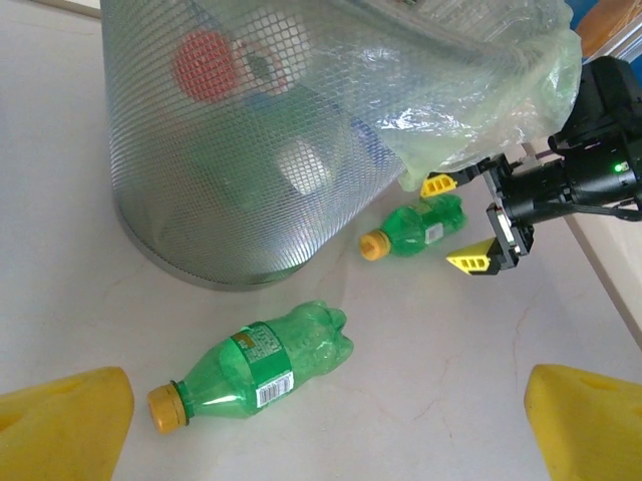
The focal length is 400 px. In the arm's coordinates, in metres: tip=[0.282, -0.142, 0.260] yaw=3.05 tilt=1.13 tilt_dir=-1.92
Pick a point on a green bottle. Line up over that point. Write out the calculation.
Green bottle: at (266, 361)
Spot straight below the gripper: (168, 471)
Offset right in the picture ≈ 0.044 m
Offset up in the picture ≈ 0.066 m
Picture right, in the arm's axes = (cos(yaw), sin(yaw)) = (cos(3.05), sin(3.05)) = (-0.996, 0.091)
Picture up, in the arm's axes = (-sin(yaw), cos(yaw)) = (-0.091, -0.996)
Move = offset right × picture right + offset up × picture up = 0.044 × (-0.996, 0.091) + 0.066 × (-0.091, -0.996) = (-0.050, -0.062) m
Goal = tip + move = (0.282, -0.142) + (-0.050, -0.062) = (0.232, -0.204) m
Length of the move = √((-0.050)² + (-0.062)²) = 0.080 m
Lined up already (within 0.02 m)? 0.080 ≥ 0.02, so no
